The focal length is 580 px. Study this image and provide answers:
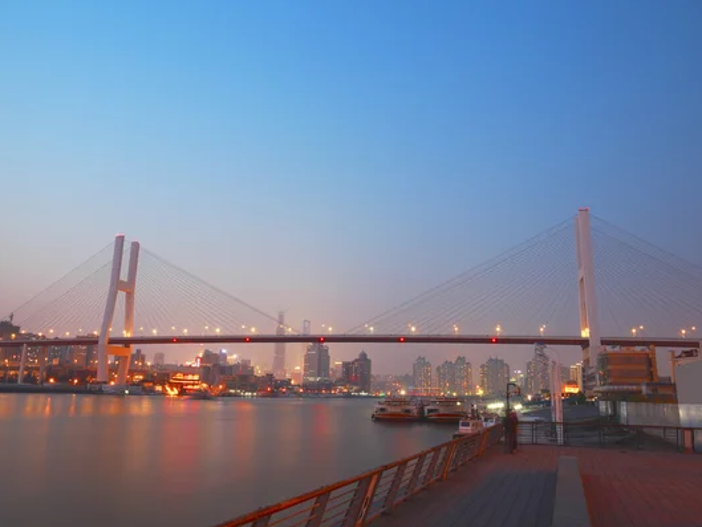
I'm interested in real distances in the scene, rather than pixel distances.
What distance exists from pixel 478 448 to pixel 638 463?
450cm

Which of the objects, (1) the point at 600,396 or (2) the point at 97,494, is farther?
(1) the point at 600,396

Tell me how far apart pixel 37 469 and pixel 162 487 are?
8.58 meters

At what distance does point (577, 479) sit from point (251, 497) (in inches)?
602

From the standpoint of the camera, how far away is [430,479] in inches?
488

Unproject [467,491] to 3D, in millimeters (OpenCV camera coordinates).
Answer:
(2372, 4644, 11916)

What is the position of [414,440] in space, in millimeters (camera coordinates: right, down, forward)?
(5474, 15208, 50382)

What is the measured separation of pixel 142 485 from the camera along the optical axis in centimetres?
2443

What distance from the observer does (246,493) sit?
2312 centimetres

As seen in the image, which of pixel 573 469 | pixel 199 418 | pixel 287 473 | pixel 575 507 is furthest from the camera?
pixel 199 418

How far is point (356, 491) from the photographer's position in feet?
28.8

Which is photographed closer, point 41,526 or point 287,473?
point 41,526

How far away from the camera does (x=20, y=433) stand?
146 ft

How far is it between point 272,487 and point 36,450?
62.0 feet

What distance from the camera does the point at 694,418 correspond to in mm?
24393

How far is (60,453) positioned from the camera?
112ft

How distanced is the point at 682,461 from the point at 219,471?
20.2m

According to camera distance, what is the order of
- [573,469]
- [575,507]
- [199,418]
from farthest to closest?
[199,418], [573,469], [575,507]

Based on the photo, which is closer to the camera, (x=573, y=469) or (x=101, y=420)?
(x=573, y=469)

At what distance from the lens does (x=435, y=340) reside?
76.2m

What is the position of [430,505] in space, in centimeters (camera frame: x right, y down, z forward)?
(144, 439, 1064)

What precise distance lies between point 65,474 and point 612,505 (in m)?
24.7

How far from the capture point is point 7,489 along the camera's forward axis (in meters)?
22.9
